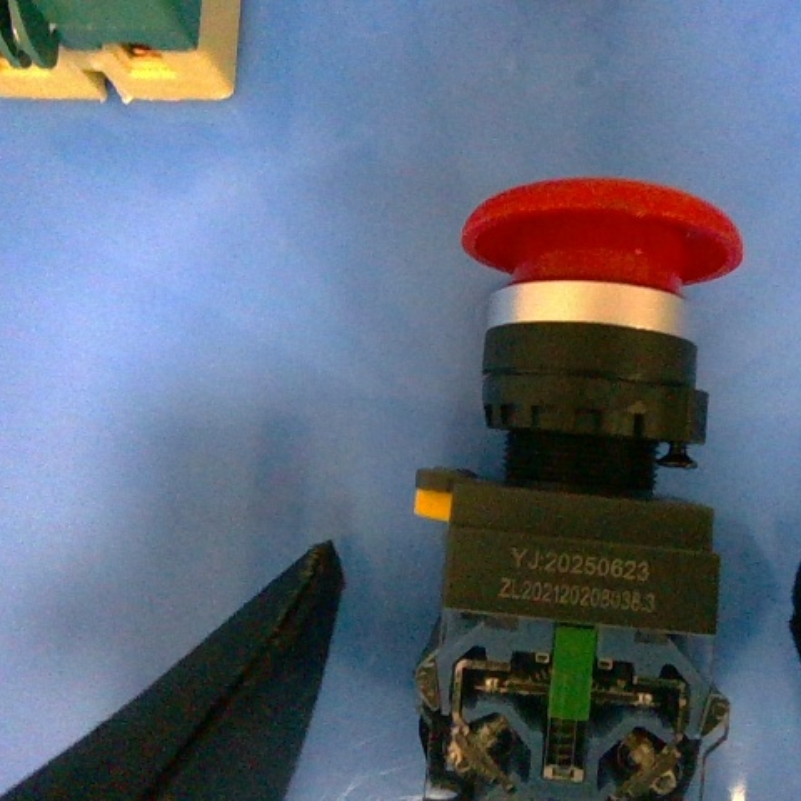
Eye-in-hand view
(1) To line up the gripper with the green switch block located at [104, 35], which way, left or right, should the gripper be moved in the camera's view?
Solution: Left
(2) In image pixel coordinates, with x growing rightward, does the button located at [588, 501] have a smaller x value than the green switch block located at [104, 35]?
Solution: No
(3) If this image loads line by line from the top down, which of the green switch block located at [104, 35] or the button located at [588, 501] appears on screen first?
Solution: The green switch block
(4) Moving the button located at [588, 501] away from the photo's centre by pulling: which side is the puller on, right or left?
Solution: Right
